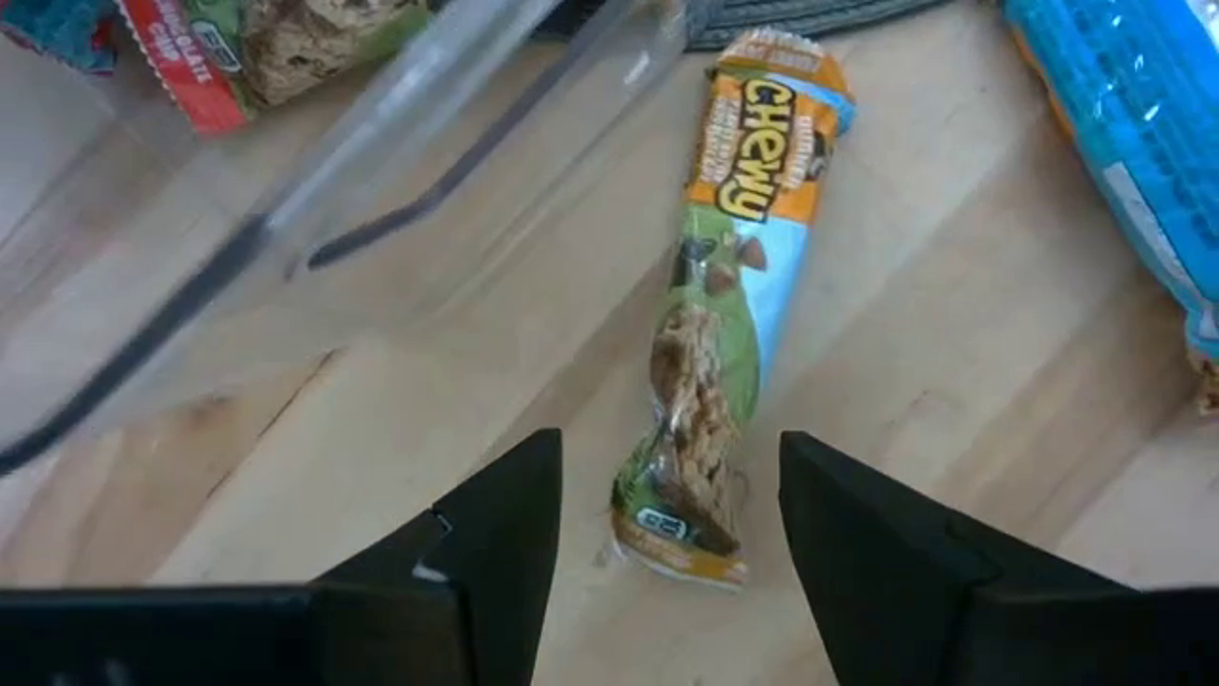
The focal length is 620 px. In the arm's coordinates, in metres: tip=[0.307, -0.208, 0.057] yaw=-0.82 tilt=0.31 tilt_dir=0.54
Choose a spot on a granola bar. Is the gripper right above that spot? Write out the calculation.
Granola bar: pixel (734, 303)
Spot straight below the gripper: (652, 430)
Offset right in the image ≈ 0.018 m
Offset up in the image ≈ 0.028 m
Image right, in the arm's axes = (cos(yaw), sin(yaw)) = (cos(-0.82), sin(-0.82)) = (0.682, -0.731)
Image up, in the arm's axes = (-sin(yaw), cos(yaw)) = (0.731, 0.682)
Move = offset right · image right + offset up · image up = 0.018 · (0.682, -0.731) + 0.028 · (0.731, 0.682) = (0.033, 0.006) m
Target = tip + move = (0.307, -0.208) + (0.033, 0.006) = (0.340, -0.202) m
Distance to move = √(0.033² + 0.006²) = 0.034 m
Lined up (within 0.02 m)? 0.034 ≥ 0.02, so no
